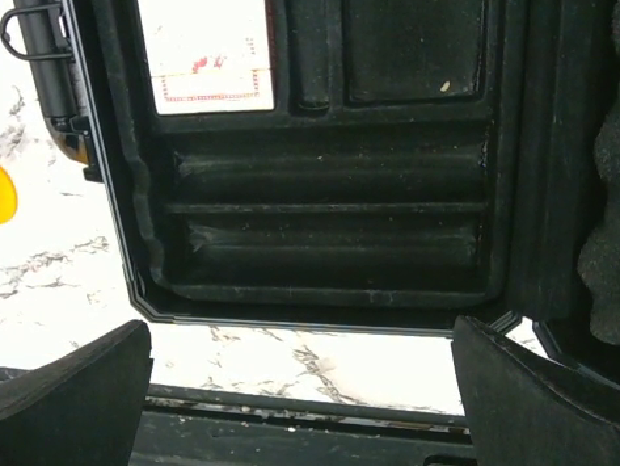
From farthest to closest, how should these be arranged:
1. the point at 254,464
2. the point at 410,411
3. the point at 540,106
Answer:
the point at 254,464 → the point at 410,411 → the point at 540,106

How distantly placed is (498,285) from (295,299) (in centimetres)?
10.9

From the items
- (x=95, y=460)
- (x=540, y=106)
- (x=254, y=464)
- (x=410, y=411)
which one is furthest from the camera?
(x=254, y=464)

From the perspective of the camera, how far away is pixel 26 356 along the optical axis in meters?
0.41

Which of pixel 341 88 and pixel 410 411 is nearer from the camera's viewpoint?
pixel 341 88

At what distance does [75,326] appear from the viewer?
15.07 inches

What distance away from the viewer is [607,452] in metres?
0.07

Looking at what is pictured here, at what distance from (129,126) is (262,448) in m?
0.25

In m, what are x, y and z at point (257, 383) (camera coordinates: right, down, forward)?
(-0.037, 0.108, 0.363)

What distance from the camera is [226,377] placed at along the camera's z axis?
36.7cm

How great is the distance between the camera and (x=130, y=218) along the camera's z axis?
0.29 metres

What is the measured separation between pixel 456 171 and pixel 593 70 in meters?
0.09

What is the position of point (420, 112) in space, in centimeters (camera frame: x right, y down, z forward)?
(5.3, -5.8, 25.1)

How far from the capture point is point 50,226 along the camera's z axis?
356 millimetres

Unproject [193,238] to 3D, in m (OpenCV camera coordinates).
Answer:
(-0.071, 0.003, 0.314)

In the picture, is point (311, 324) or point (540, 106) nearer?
point (540, 106)

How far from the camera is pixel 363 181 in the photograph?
0.925 feet

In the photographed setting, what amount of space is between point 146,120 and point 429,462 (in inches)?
11.31

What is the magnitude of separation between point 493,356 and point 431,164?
17.7cm

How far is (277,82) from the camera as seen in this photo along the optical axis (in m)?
0.26

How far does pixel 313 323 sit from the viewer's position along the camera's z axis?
0.908 ft

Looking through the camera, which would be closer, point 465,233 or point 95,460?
point 95,460

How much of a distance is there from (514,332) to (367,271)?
100 millimetres
